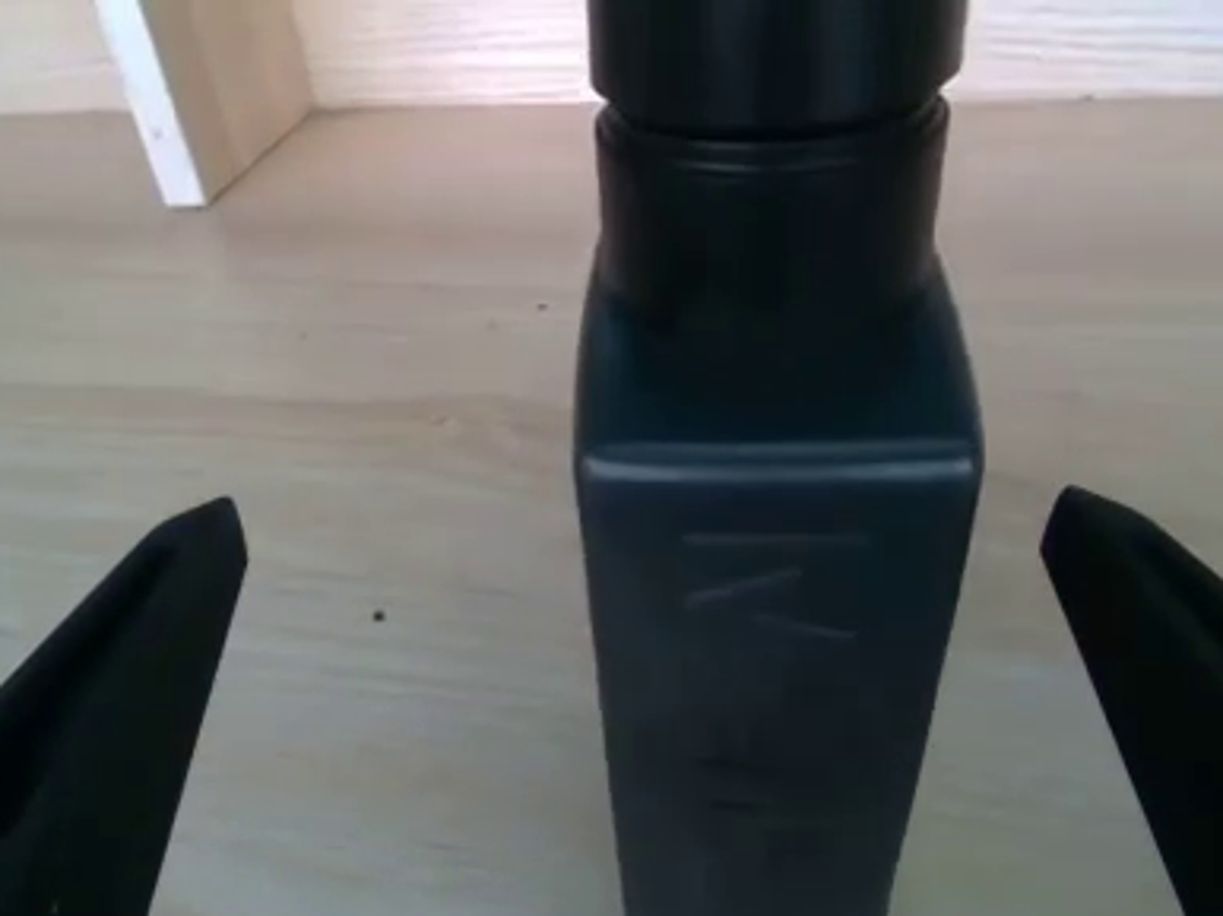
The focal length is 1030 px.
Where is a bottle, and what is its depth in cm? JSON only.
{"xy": [774, 664], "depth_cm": 9.3}
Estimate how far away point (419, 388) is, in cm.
27.4
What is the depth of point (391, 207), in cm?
35.8
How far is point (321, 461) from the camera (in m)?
0.26
